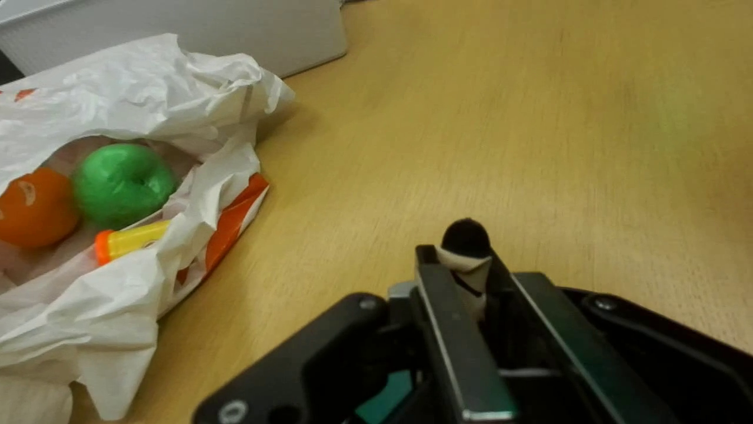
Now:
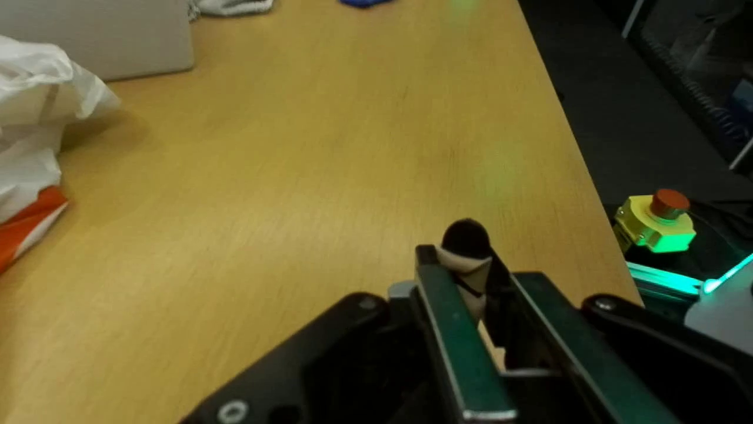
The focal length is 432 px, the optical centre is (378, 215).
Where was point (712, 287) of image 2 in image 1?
out of view
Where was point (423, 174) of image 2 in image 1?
[594, 119]
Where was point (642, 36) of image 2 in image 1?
out of view
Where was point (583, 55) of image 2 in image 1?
out of view
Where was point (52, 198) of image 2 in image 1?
[258, 182]
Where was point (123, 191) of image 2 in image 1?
[308, 171]
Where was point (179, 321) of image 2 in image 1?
[371, 280]
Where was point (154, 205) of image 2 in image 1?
[334, 180]
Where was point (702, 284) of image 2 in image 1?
out of view
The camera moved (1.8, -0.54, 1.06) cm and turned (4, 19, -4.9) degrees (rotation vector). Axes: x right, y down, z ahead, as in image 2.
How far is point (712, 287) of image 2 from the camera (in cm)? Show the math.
In image 1: out of view, so can't triangulate
Depth by eye ≈ 50.6 cm
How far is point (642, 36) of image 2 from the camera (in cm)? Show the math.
In image 1: out of view, so can't triangulate
Depth by eye ≈ 301.1 cm
